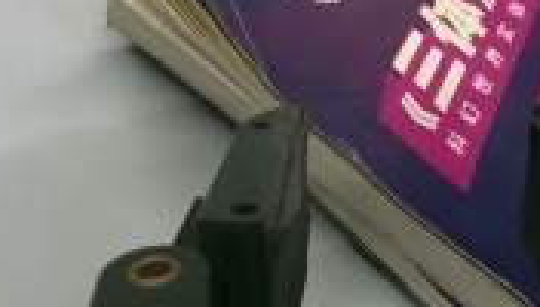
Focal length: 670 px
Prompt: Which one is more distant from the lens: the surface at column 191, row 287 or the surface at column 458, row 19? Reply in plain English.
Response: Looks like the surface at column 458, row 19.

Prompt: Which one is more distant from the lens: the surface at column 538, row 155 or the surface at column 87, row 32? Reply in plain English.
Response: Looks like the surface at column 87, row 32.

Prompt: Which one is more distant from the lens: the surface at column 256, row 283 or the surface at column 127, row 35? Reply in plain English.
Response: Looks like the surface at column 127, row 35.

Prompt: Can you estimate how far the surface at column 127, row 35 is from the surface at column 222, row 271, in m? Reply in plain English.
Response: Straight line: 0.090 metres.

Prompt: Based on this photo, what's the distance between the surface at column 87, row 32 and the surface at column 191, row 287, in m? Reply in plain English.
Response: Best guess: 0.106 metres.

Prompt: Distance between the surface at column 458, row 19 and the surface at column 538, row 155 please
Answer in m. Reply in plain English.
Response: The distance is about 0.077 metres.

